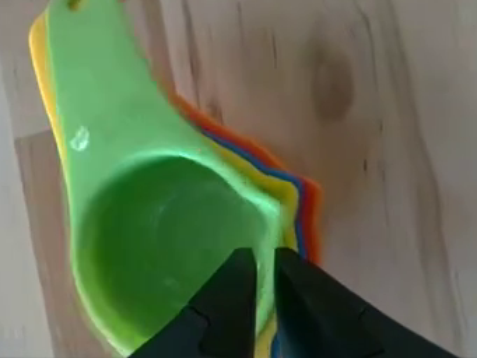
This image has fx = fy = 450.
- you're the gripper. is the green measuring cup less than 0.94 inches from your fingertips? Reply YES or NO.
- NO
